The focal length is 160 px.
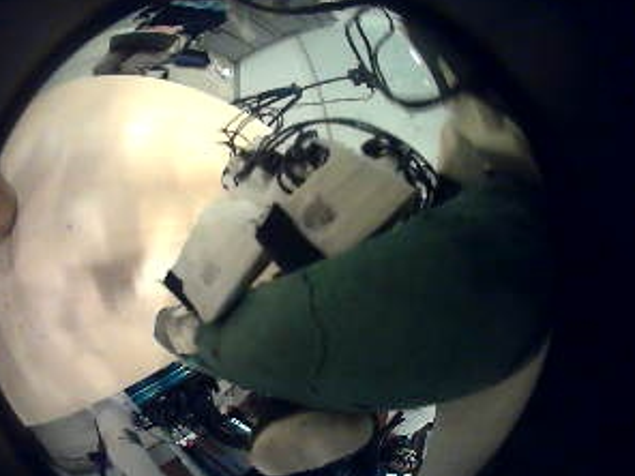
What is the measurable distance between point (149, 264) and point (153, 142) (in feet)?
0.940

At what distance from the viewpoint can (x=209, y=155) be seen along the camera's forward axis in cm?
37.1

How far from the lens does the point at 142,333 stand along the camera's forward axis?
155 mm

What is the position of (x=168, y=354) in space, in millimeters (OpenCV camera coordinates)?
(-330, 268, 196)

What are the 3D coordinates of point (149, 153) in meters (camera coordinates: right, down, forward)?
(-0.334, -0.216, 0.206)

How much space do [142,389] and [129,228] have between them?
42.8cm

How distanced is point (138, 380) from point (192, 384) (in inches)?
9.25

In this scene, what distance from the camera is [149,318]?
17.9 cm

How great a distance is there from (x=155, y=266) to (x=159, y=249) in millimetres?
39

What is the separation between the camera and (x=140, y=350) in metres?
0.137

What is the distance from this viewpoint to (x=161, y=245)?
0.235 meters

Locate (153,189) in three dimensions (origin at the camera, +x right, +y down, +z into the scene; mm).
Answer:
(-328, -127, 222)

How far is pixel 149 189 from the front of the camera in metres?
0.212

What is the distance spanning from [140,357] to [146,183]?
390 mm

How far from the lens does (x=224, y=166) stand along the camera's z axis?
0.425 m

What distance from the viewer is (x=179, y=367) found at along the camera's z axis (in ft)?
0.787

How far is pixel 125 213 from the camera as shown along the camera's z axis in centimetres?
16.2
